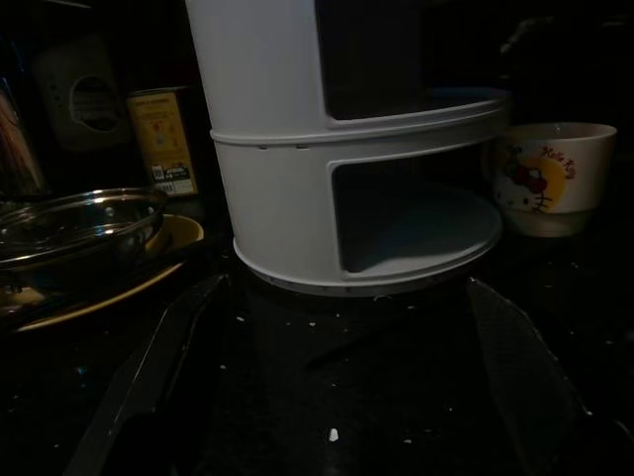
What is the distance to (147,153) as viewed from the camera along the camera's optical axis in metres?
0.560

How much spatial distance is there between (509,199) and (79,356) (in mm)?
341

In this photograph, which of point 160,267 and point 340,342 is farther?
point 160,267

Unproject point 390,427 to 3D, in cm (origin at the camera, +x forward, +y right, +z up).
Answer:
(18.1, 3.4, -8.9)

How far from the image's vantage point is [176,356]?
71 mm

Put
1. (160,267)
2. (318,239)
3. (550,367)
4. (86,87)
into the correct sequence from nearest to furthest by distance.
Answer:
(550,367) < (318,239) < (160,267) < (86,87)

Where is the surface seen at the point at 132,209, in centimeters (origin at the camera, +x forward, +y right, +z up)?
(40.6, -18.6, 2.2)

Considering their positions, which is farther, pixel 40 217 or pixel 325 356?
pixel 40 217

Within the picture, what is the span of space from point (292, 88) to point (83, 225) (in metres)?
0.291

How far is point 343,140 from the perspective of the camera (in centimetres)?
23.5

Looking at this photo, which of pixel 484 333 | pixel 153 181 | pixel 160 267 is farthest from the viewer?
pixel 153 181

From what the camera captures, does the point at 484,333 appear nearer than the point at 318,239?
Yes

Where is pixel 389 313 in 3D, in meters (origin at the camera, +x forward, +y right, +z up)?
(0.261, 0.049, -0.054)

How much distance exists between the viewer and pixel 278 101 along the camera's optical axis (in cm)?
23.9

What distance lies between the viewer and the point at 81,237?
1.274ft

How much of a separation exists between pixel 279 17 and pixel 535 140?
21.1 centimetres

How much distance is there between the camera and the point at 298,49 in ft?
0.725

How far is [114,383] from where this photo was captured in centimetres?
6.8

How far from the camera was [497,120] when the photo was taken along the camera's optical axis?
26.0 centimetres

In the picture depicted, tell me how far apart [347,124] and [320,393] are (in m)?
0.149

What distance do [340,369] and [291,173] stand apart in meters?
0.121

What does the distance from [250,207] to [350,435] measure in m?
0.170

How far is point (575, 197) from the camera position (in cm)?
30.7
